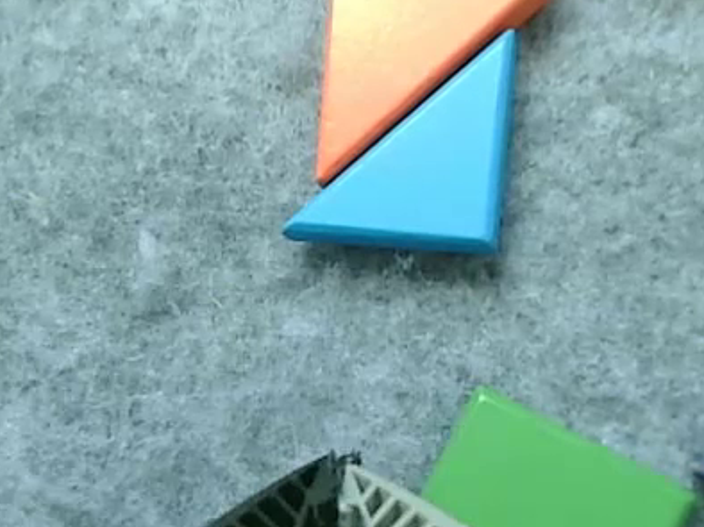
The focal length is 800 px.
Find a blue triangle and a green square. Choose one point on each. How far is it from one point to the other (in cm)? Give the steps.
Blue triangle: at (426, 190), depth ≈ 12.5 cm
Green square: at (588, 520), depth ≈ 11.8 cm
Offset across the image ≈ 5.5 cm
Depth offset = 12.5 - 11.8 = 0.7 cm
Straight-line distance = √(offset across the image² + depth offset²) = √(5.5² + 0.7²) = 5.5 cm
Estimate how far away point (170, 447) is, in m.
0.139
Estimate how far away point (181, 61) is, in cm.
14.2
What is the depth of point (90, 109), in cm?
14.4
